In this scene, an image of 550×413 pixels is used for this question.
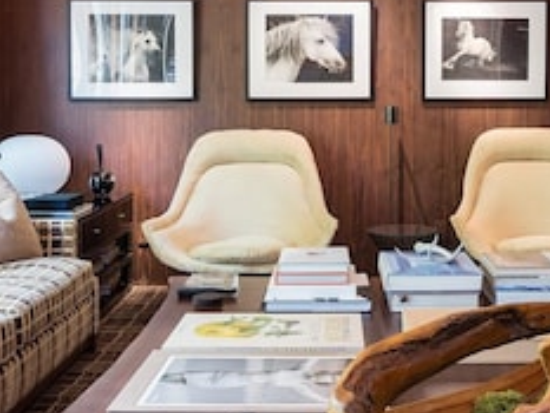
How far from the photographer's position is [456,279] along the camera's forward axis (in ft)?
7.43

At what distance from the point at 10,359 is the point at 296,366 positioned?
1.47 metres

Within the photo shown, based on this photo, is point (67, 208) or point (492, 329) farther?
point (67, 208)

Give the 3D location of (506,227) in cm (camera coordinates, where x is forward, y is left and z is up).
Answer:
(423, -122, -11)

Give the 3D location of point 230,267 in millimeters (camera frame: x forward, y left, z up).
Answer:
(3754, 193, -265)

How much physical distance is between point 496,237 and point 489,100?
0.92 m

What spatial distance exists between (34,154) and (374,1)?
2055 mm

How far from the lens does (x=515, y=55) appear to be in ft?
15.1

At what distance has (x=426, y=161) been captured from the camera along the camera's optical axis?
15.5 feet

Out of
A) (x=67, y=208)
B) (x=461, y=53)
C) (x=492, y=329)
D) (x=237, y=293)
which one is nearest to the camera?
(x=492, y=329)

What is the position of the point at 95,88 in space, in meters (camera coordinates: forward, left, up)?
(4.82, 1.05, 0.70)

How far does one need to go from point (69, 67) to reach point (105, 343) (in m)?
1.77

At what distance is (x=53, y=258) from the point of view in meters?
3.57

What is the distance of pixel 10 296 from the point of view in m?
2.88

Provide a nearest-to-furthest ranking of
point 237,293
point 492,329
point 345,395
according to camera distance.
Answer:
point 345,395, point 492,329, point 237,293

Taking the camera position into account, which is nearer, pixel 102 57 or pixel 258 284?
pixel 258 284

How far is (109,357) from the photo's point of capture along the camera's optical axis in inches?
144

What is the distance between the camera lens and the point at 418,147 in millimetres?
4732

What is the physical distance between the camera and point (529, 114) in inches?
184

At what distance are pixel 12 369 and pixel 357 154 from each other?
2.53 metres

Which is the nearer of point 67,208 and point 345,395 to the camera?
point 345,395

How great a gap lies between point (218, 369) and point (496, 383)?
1.75 feet

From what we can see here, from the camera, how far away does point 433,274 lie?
229cm
